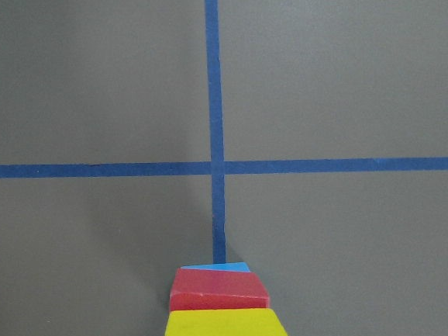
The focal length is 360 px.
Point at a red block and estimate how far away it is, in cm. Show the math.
Location: (198, 289)
Opposite edges: (171, 289), (263, 286)
Span in the image = √((263 - 171)² + (289 - 286)²) = 92 px
Real span ≈ 5.3 cm
Depth = focal length · real span / span in the image = 360 · 5.3 / 92 = 20.7 cm
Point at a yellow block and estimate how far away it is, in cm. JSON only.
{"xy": [243, 333], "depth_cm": 15.9}
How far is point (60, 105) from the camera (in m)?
0.27
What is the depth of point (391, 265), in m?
0.28
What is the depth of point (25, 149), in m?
0.28
